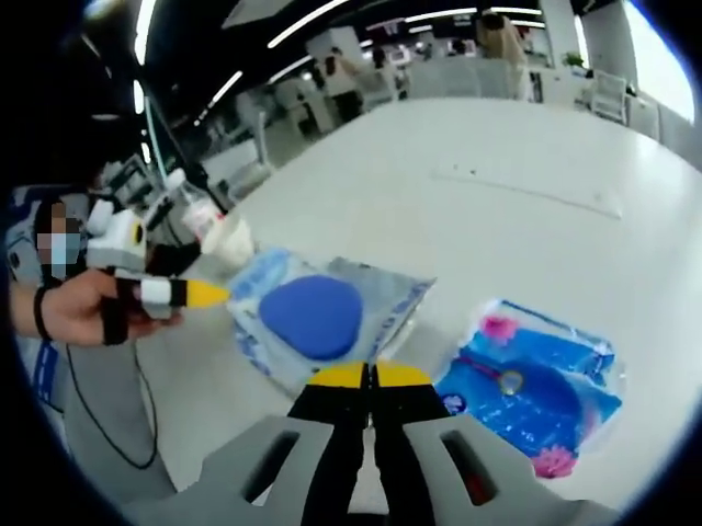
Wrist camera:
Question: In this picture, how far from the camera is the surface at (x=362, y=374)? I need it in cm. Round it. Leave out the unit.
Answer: 9

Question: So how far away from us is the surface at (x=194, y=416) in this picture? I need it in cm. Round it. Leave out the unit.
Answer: 16

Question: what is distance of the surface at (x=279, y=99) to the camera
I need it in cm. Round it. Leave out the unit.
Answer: 355

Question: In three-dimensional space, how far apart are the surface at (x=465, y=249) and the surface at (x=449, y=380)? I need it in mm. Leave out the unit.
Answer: 129

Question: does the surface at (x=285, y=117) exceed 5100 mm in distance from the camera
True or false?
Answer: false

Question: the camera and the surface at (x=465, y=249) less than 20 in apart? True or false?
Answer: true

